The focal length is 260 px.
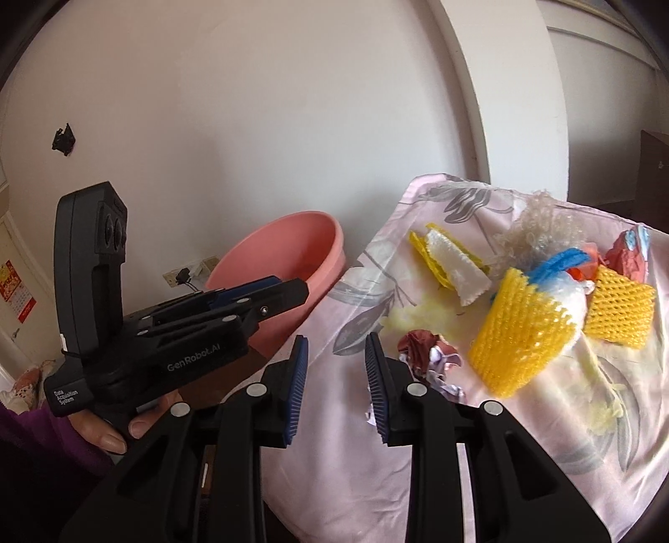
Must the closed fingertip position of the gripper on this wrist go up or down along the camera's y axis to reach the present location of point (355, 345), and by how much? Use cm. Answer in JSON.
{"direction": "down", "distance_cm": 2.8}

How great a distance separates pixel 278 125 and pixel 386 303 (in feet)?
2.003

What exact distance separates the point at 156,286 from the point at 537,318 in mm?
1554

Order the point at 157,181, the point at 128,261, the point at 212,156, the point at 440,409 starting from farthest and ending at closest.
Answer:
the point at 128,261 > the point at 157,181 > the point at 212,156 > the point at 440,409

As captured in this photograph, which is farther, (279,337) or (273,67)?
(273,67)

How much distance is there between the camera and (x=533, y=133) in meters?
0.414

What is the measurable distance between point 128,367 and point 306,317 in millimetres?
222

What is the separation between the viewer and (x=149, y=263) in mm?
1071

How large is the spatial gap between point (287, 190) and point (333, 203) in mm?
148

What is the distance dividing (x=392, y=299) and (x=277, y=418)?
0.194 m

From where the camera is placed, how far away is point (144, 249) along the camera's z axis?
3.305 feet

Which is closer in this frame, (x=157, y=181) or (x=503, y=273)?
(x=503, y=273)

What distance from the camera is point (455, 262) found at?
220mm

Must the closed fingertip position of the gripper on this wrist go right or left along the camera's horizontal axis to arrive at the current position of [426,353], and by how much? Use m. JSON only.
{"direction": "right", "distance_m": 0.063}

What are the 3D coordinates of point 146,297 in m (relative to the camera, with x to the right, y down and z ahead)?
(-1.187, 0.138, 1.293)

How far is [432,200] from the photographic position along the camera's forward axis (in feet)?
1.155

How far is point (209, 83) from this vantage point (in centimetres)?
51.6

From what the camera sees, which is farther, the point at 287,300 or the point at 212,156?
the point at 212,156

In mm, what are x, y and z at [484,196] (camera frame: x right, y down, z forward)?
(200, -106, 294)

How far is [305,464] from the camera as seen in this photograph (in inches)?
6.12

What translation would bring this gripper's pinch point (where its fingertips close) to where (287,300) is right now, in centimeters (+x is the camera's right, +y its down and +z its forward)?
(-3.2, -2.1, 3.3)

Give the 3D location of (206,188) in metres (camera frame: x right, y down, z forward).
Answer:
(-0.444, -0.300, 0.768)

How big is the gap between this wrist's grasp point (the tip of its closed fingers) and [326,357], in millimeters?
107

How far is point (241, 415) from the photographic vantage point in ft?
0.215

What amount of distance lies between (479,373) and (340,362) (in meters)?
0.120

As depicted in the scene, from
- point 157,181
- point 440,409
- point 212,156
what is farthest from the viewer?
point 157,181

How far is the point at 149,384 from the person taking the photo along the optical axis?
0.079m
